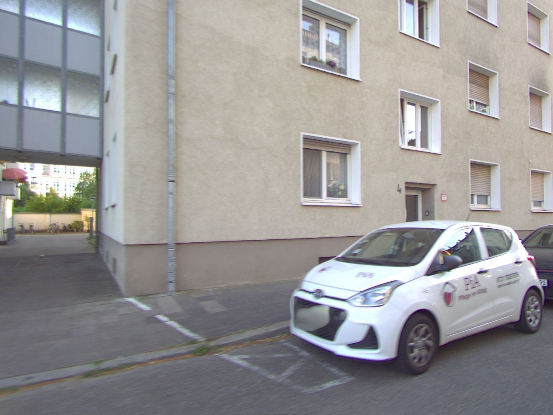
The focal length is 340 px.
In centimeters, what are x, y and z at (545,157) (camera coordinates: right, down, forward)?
(1089, -195, 1358)

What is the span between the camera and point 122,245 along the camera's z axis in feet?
19.3

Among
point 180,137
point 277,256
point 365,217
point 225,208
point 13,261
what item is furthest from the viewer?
point 13,261

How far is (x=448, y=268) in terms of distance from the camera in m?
3.71

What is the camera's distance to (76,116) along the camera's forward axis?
11.5 meters

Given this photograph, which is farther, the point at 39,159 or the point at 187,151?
the point at 39,159

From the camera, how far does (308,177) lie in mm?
8354

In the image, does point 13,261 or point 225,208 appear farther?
point 13,261

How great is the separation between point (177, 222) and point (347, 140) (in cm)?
481

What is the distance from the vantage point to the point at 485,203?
11442mm

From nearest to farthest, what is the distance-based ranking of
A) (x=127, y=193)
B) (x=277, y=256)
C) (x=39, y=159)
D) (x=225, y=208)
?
1. (x=127, y=193)
2. (x=225, y=208)
3. (x=277, y=256)
4. (x=39, y=159)

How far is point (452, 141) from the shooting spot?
10.5 metres

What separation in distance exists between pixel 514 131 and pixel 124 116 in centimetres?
1320

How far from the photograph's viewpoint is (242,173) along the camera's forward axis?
22.8 ft

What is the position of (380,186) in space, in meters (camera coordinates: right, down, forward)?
(2.71, -0.51, 8.86)

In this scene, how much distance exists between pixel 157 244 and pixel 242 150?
2.41m

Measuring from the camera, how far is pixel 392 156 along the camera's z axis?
9.11m

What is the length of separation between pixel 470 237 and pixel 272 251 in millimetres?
3937

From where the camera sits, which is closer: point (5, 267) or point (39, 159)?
point (5, 267)

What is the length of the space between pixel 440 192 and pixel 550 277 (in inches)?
186

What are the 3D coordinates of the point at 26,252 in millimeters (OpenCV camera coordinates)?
(-9119, 1579, 12616)

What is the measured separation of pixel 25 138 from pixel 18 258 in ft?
11.6

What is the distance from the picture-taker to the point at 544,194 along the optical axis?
13793mm
